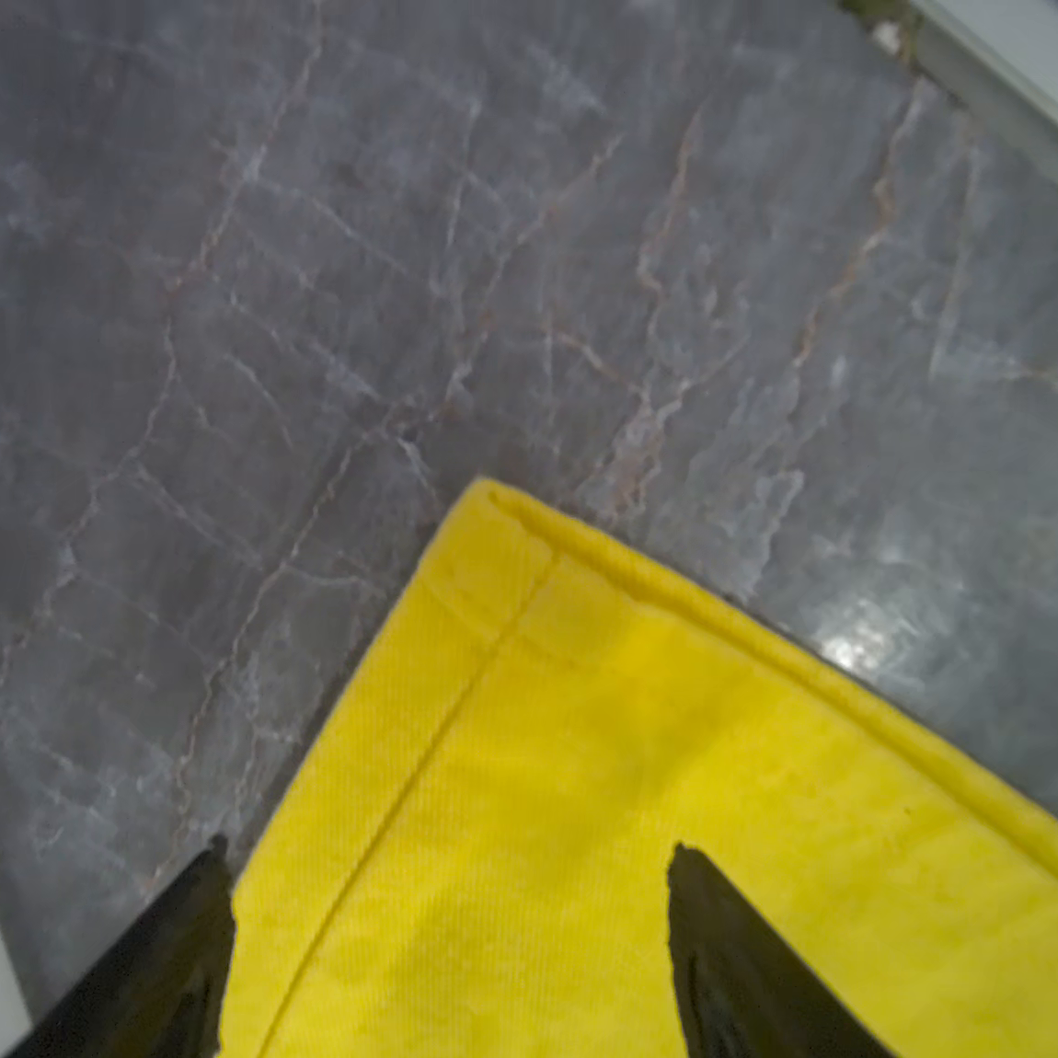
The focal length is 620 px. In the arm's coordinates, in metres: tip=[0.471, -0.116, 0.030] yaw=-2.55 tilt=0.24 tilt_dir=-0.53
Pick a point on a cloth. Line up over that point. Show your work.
Cloth: at (570, 718)
Where the gripper would land: (452, 821)
Error right in the picture ≈ 0.020 m
Error up in the picture ≈ 0.020 m
Picture right, in the arm's axes = (cos(yaw), sin(yaw)) = (cos(-2.55), sin(-2.55)) = (-0.830, -0.558)
Picture up, in the arm's axes = (-sin(yaw), cos(yaw)) = (0.558, -0.830)
Move = error right * picture right + error up * picture up = 0.020 * (-0.830, -0.558) + 0.020 * (0.558, -0.830) = (-0.005, -0.028) m
Goal = tip + move = (0.471, -0.116) + (-0.005, -0.028) = (0.466, -0.144) m
Distance to move = sqrt((-0.005)^2 + (-0.028)^2) = 0.028 m
Lined up before moving (within 0.02 m)? 0.028 >= 0.02, so no
